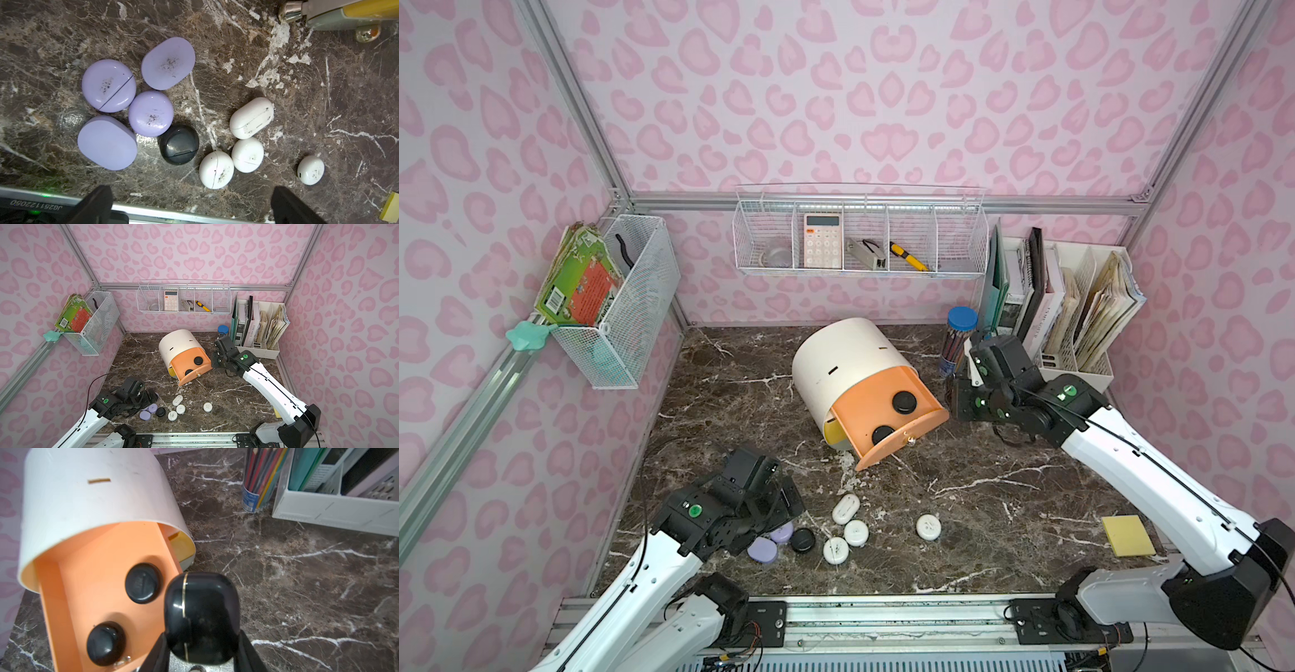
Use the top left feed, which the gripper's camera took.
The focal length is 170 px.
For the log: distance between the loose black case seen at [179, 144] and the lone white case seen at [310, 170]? Close to 242 mm.
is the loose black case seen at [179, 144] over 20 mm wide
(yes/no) Yes
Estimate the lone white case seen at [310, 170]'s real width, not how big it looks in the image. 47 mm or so.
